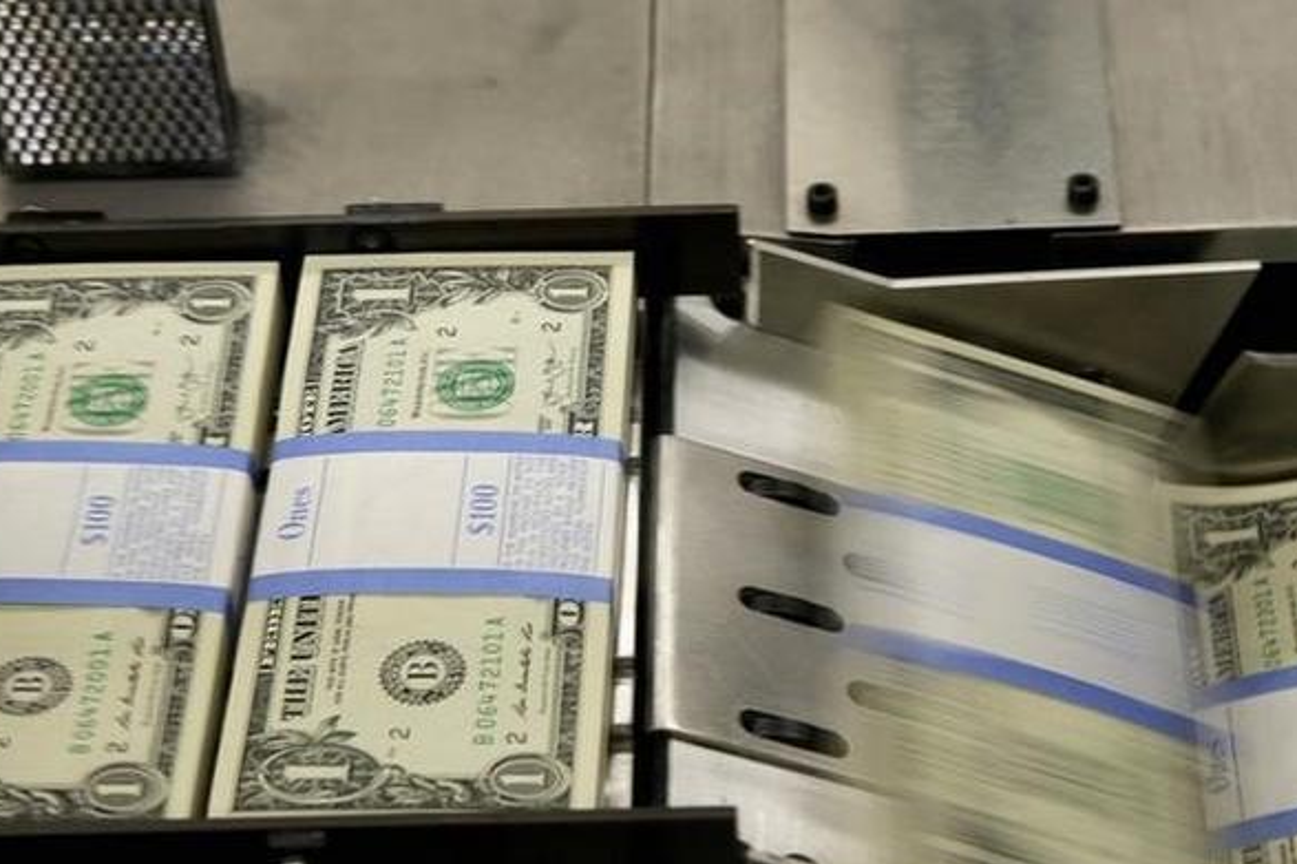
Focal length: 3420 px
For my lab report, what is the width of the one dollar bill at pixel (x=440, y=648) in cm? Just the number.
6.5

dist the blue paper currency band at pixel (x=431, y=582) to the one dollar bill at pixel (x=440, y=648) in cm? Just the number.
1.4

Work out how long the blue paper currency band at pixel (x=431, y=582) is. Give it in cm. Just the number.
6.7

From this vantage point, how far off is the blue paper currency band at pixel (x=431, y=582) in cm? Just the number.
63.5

